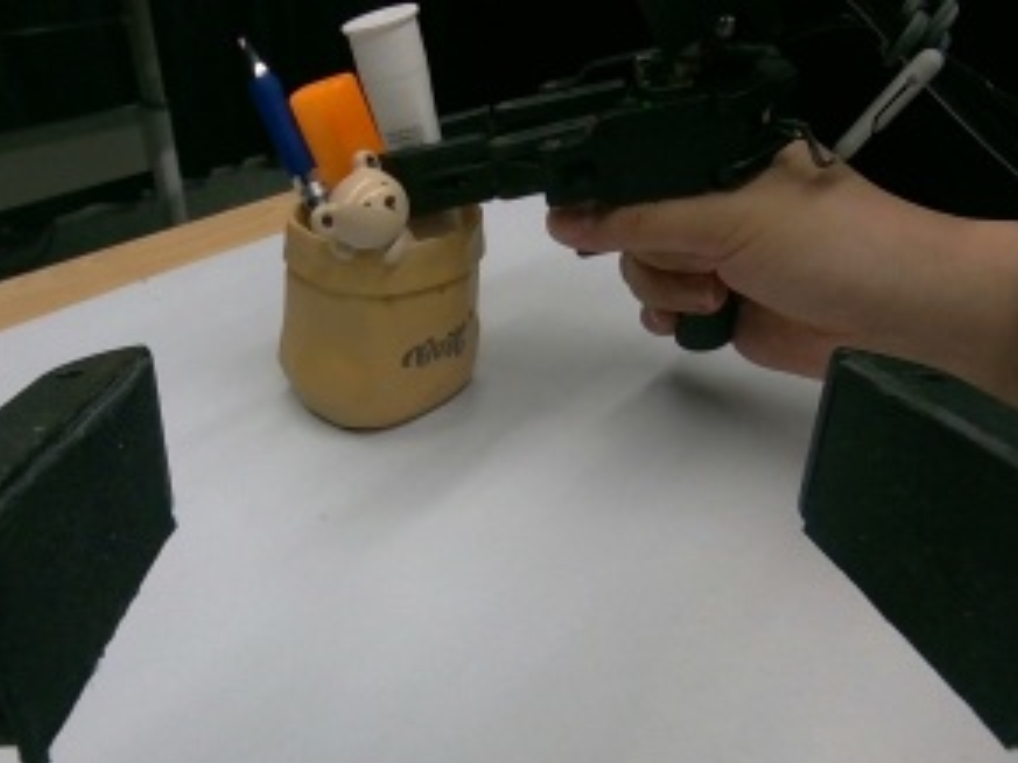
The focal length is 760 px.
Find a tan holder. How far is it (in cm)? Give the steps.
Position in the image: (383, 330)
Opposite edges: (285, 318), (477, 318)
Size in the image = 477 − 285 = 192 px
Actual size ≈ 7.7 cm
Distance = focal length × actual size ÷ size in the image = 760 × 7.7 ÷ 192 = 30.5 cm
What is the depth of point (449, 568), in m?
0.250
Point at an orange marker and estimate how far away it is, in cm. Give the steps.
Position in the image: (330, 106)
Opposite edges: (308, 140), (369, 114)
Size in the image = √((369 − 308)² + (140 − 114)²) = 66 px
Actual size ≈ 2.5 cm
Distance = focal length × actual size ÷ size in the image = 760 × 2.5 ÷ 66 = 28.8 cm
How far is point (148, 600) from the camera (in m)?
0.236
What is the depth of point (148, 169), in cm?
180.1
